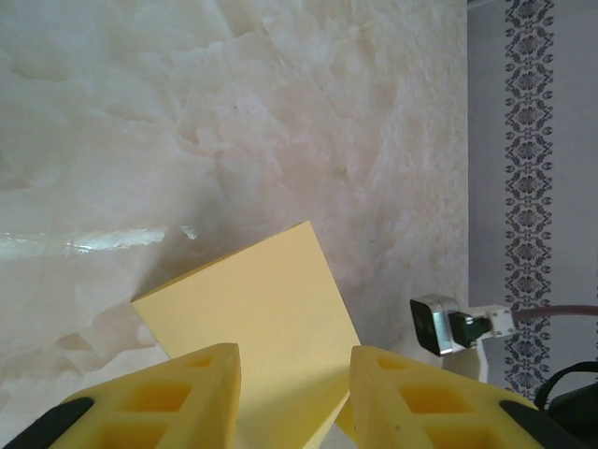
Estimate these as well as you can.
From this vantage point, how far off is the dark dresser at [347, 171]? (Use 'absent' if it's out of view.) absent
distance camera the flat paper at [252, 299]
(Use 'absent' if it's out of view.) 17.0 centimeters
